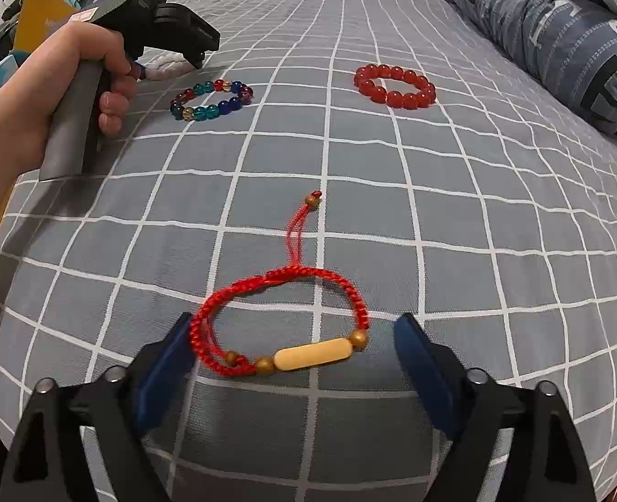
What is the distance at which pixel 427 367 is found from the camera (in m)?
0.08

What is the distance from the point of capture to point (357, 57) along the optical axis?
0.815 feet

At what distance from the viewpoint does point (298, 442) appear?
8.3 cm

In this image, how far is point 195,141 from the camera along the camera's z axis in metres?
0.16

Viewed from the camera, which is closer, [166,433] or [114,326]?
[166,433]

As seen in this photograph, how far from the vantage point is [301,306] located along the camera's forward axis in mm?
114

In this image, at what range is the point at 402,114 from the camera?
0.19 meters

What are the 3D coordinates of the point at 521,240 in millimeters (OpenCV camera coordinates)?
(130, -5, 134)

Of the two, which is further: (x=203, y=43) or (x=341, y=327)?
(x=203, y=43)

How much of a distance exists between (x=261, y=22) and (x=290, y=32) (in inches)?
4.05

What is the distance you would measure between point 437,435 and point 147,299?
0.14m

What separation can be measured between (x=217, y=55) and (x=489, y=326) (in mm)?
355

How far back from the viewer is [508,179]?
0.16 meters

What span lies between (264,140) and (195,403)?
14.9cm

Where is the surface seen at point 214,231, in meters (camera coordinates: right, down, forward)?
(-0.046, -0.009, 0.132)

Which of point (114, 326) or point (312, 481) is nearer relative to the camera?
point (312, 481)

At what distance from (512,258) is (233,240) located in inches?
6.02

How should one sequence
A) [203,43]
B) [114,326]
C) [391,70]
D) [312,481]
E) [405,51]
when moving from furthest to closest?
[405,51], [391,70], [203,43], [114,326], [312,481]

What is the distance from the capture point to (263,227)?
5.27 inches

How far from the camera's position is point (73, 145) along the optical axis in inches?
4.30

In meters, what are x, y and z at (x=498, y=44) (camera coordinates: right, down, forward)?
(0.468, -0.492, 0.418)

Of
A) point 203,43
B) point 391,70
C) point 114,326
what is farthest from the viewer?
point 391,70

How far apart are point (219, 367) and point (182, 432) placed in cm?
3.2
